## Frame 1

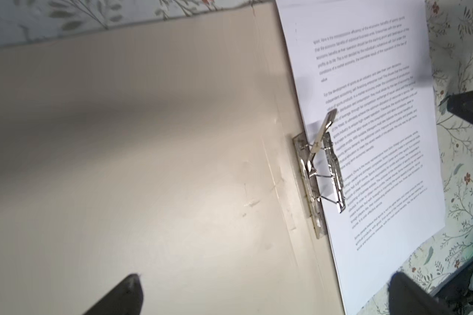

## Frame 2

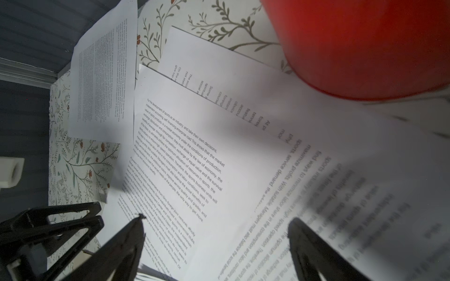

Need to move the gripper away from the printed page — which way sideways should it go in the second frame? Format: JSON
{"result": "right"}
